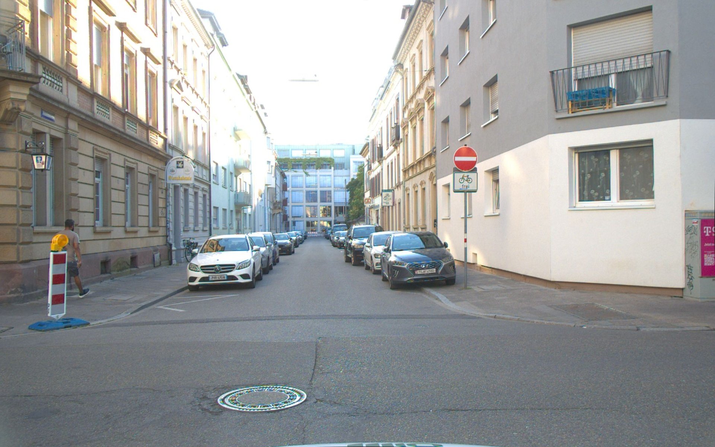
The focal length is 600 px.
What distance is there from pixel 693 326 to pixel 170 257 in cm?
2140

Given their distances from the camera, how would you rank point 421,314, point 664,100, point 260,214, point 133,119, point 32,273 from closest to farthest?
1. point 421,314
2. point 664,100
3. point 32,273
4. point 133,119
5. point 260,214

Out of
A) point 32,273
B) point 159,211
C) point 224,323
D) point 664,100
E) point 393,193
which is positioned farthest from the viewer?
point 393,193

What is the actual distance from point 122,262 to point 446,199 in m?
13.1

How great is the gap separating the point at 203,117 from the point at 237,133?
14.0 m

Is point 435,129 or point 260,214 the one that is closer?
point 435,129

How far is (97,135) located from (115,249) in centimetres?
362

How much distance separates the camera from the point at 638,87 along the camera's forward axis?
12586mm

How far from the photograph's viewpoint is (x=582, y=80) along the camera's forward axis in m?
13.6

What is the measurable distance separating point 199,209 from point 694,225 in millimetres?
26481

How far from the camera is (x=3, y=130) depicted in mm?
12606

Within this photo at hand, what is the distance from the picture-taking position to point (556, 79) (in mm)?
13558

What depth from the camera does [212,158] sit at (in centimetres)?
3723

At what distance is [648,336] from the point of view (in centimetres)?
852

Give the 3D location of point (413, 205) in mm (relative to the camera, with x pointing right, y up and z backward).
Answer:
(2885, 815, -34443)

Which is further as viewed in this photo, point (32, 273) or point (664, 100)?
point (32, 273)

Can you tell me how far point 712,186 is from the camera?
39.3 ft

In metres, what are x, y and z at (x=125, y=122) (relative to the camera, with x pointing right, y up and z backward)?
(-8.05, 3.14, -20.33)

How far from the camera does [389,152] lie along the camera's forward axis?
45699 mm

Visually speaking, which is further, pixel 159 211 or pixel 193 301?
pixel 159 211

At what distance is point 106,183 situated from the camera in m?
18.8

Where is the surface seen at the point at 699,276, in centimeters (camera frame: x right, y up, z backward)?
(647, -105, -1155)

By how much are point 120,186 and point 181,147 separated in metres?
8.81
